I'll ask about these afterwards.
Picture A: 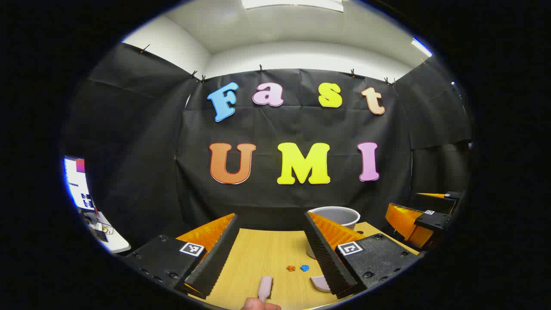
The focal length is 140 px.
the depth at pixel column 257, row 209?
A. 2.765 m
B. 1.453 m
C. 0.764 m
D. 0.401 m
C
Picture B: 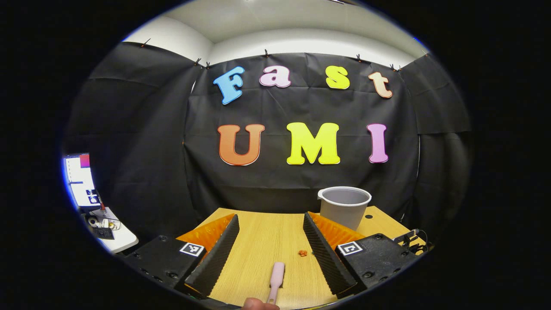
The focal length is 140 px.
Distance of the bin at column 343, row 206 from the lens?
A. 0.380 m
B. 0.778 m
A
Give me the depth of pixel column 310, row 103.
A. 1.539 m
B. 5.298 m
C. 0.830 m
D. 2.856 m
C
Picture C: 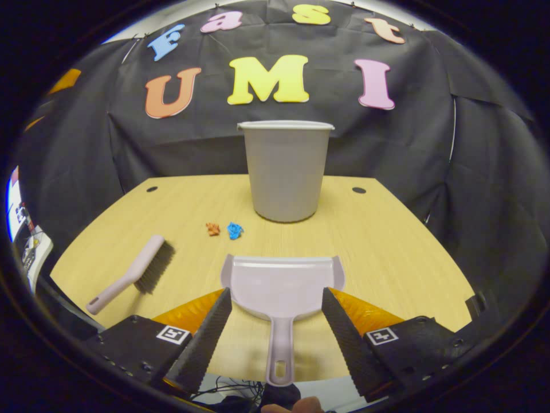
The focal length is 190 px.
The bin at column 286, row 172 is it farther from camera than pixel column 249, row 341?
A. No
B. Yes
B
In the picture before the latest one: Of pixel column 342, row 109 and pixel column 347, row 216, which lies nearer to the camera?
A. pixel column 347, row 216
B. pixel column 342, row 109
A
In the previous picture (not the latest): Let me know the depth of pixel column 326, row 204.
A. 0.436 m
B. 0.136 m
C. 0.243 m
A
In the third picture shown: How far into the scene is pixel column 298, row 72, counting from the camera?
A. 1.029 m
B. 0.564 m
B
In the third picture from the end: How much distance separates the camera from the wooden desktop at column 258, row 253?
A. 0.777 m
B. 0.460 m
B
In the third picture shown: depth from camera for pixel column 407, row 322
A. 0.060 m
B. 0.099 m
A
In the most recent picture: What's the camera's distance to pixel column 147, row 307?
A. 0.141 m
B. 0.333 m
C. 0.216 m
C
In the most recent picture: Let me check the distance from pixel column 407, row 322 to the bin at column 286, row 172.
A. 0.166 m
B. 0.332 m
B
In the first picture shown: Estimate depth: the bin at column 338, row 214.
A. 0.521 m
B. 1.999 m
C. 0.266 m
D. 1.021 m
A
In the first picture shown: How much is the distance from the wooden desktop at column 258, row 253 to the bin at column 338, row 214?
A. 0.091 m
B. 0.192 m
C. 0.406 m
C
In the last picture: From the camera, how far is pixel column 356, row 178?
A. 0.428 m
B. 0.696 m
B
